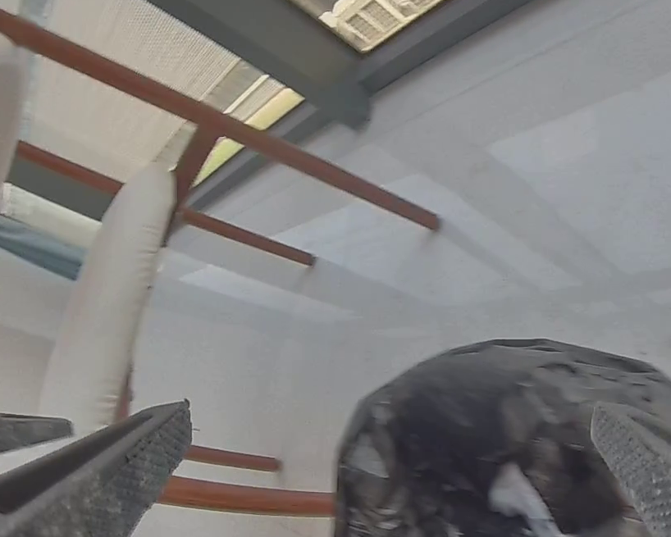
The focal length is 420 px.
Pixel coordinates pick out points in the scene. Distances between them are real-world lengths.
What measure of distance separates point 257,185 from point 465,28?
83.2cm

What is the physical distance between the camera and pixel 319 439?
0.74 m

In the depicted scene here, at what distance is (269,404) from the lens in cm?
90.4

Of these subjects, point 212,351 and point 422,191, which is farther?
point 212,351

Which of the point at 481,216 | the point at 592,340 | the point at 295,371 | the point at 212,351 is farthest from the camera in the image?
the point at 212,351

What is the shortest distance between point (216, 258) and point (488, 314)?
1092mm

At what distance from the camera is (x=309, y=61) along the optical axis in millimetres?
848

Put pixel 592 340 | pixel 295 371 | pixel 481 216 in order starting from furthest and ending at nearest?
pixel 295 371 → pixel 481 216 → pixel 592 340

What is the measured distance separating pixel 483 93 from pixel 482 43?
0.13 m

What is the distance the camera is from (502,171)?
598 mm

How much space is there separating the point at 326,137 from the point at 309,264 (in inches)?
14.87

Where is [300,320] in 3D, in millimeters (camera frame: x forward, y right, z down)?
(911, -74, 109)

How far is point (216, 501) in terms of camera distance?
42.2 centimetres

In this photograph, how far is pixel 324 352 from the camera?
31.88 inches

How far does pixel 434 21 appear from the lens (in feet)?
2.51

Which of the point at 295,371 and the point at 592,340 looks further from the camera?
the point at 295,371

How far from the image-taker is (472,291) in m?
0.58

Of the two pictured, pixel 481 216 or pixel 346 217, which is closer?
pixel 481 216

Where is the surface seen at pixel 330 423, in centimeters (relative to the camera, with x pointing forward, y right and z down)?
(73.2, -1.1, 26.9)

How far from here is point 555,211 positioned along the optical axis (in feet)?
1.67

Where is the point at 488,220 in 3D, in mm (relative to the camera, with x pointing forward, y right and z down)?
(594, 223, -67)

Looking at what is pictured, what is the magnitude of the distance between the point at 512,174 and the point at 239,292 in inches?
33.37

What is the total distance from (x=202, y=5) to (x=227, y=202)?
0.92 metres
